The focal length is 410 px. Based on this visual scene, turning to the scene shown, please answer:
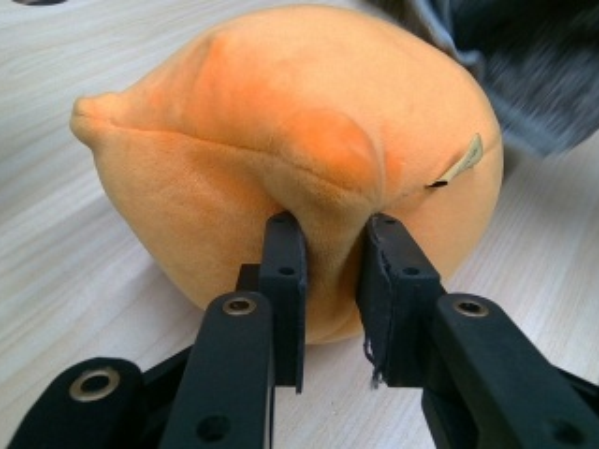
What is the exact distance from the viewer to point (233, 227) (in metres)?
0.110

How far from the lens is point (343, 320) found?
0.114 meters

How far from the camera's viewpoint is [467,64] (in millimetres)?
200

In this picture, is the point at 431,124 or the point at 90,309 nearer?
the point at 431,124

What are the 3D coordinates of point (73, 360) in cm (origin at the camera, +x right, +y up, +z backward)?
(-8.6, -5.2, -15.2)

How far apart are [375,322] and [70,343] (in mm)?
129

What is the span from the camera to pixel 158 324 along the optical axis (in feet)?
0.542

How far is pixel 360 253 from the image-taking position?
102 millimetres

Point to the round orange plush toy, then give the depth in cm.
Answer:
[292, 158], 9.3 cm

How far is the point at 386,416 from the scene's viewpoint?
0.513ft

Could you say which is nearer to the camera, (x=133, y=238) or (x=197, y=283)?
(x=197, y=283)

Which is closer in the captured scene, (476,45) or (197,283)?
(197,283)

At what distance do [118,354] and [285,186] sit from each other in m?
0.107

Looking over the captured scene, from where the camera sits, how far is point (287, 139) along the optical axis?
9.4 centimetres

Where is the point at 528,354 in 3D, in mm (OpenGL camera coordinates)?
(34, -19, -60)

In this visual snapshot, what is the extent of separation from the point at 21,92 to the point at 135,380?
9.90 inches

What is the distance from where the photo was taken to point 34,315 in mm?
160

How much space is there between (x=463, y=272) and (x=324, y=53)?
13.9 cm
